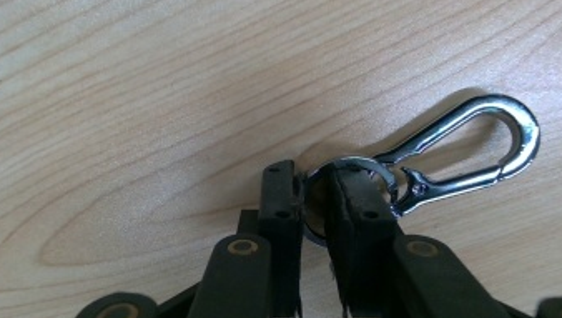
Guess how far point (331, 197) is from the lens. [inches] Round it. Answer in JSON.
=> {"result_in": 3}
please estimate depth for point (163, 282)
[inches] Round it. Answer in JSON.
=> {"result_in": 5}
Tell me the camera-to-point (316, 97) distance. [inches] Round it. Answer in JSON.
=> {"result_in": 4}
